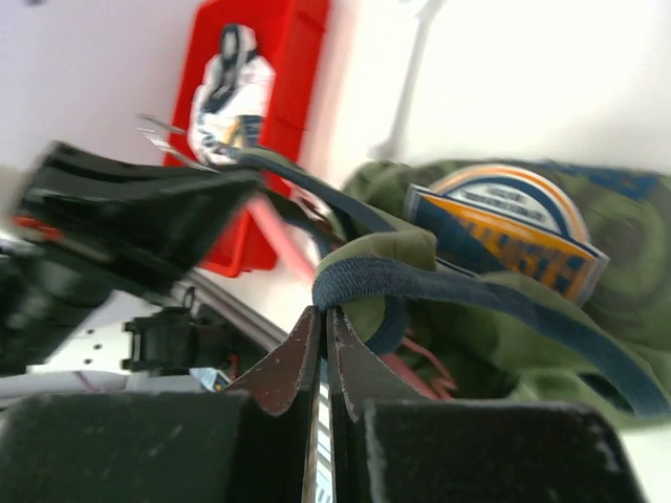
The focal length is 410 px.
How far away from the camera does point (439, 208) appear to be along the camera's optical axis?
1.224 feet

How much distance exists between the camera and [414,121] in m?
0.46

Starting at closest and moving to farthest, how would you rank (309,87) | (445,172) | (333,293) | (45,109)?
(333,293) < (445,172) < (309,87) < (45,109)

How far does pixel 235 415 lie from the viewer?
0.108ft

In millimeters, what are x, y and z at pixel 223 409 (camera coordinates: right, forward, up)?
(-9, 33, -13)

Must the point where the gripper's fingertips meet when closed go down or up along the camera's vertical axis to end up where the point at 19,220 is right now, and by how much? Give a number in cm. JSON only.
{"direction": "up", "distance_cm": 3.7}

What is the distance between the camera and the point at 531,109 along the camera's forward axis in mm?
373

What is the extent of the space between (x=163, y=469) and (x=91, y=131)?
796 millimetres

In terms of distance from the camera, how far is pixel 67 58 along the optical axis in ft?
2.08

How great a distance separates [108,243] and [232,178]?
0.08 m

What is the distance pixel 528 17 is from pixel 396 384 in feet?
1.42

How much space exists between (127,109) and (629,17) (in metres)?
0.71

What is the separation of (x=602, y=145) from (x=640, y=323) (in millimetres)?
155

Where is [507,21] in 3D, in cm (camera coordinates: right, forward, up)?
(17.0, 40.0, 23.0)

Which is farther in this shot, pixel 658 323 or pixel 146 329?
pixel 146 329

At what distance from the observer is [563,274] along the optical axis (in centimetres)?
27.8

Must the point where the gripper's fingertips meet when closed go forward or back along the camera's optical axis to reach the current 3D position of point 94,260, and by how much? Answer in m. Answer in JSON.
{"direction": "forward", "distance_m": 0.083}

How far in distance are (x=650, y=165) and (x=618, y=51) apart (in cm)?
10.1

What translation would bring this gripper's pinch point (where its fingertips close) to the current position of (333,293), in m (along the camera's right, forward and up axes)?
(0.003, -0.008, 0.007)

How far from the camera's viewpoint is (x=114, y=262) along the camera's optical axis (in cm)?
24.4

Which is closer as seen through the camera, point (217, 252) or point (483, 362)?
point (483, 362)

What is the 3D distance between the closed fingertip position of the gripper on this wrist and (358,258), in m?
0.02

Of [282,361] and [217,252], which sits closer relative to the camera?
[282,361]

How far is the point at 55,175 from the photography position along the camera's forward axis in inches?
8.58

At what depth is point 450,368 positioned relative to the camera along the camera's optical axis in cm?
33.5

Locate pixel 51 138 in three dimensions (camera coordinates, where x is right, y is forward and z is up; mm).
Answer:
(-454, 650, 186)

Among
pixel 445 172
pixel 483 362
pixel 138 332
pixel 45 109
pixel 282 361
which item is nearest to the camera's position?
pixel 282 361
